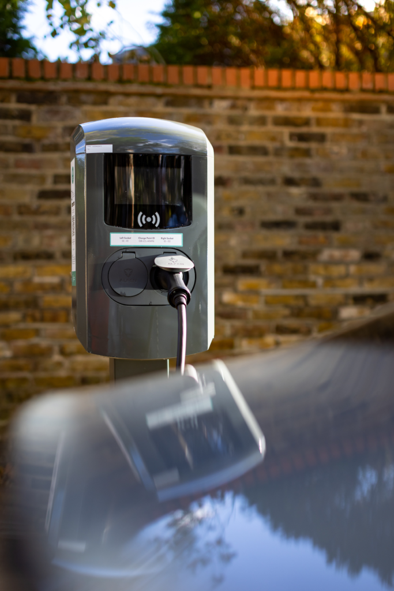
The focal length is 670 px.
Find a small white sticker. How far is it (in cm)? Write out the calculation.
Location: (73, 223)
Edges: (73, 159), (73, 285)
Apparent span = 285 - 159 = 126 px
Physical span ≈ 29.5 cm
Distance from the camera = focal length · physical span / apparent span = 670 · 29.5 / 126 = 156.9 cm
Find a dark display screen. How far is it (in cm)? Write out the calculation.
Location: (147, 191)
Edges: (104, 187), (191, 194)
Apparent span = √((191 - 104)² + (194 - 187)²) = 87 px
Physical span ≈ 19.4 cm
Distance from the camera = focal length · physical span / apparent span = 670 · 19.4 / 87 = 149.4 cm
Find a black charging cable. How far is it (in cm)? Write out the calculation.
Location: (176, 295)
Edges: (171, 256), (183, 373)
Apparent span = √((183 - 171)² + (373 - 256)²) = 118 px
Physical span ≈ 25.5 cm
Distance from the camera = focal length · physical span / apparent span = 670 · 25.5 / 118 = 144.8 cm
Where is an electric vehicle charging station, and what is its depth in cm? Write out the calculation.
Location: (142, 240)
Edges: (140, 118), (143, 371)
Apparent span = √((143 - 140)² + (371 - 118)²) = 253 px
Physical span ≈ 56.4 cm
Distance from the camera = focal length · physical span / apparent span = 670 · 56.4 / 253 = 149.4 cm
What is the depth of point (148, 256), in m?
1.47
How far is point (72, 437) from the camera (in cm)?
115.6
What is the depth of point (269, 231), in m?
2.80
